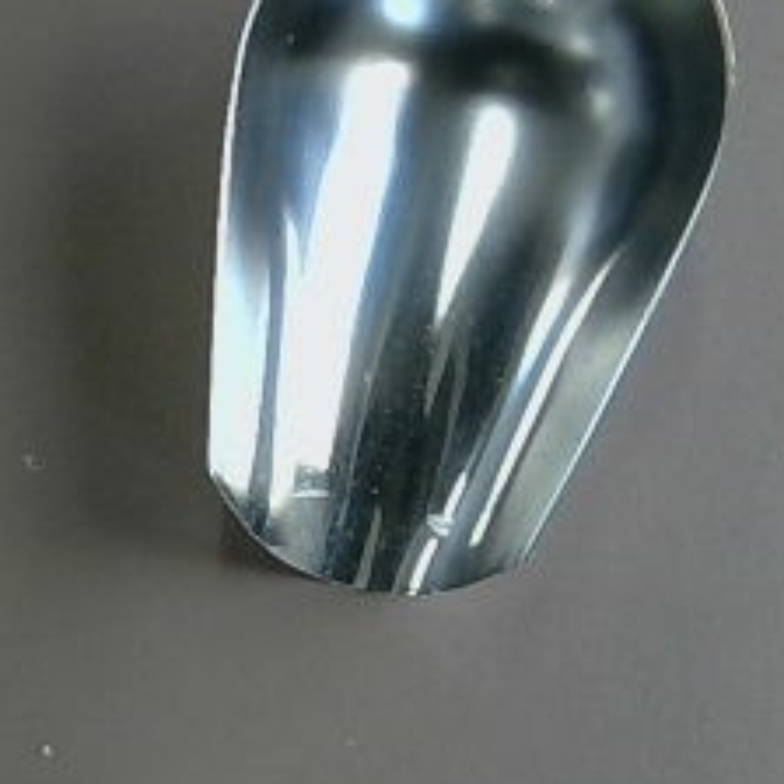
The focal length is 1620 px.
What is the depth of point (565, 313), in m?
0.328
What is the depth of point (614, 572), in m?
0.342
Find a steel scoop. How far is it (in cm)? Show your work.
Location: (484, 50)
Opposite edges: (228, 129), (703, 192)
Span in pixels = sqrt((703 - 228)**2 + (192 - 129)**2) = 479 px
Physical span ~ 9.4 cm
Distance from the camera = focal length * physical span / span in pixels = 1620 * 9.4 / 479 = 31.8 cm
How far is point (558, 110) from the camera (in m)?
0.332
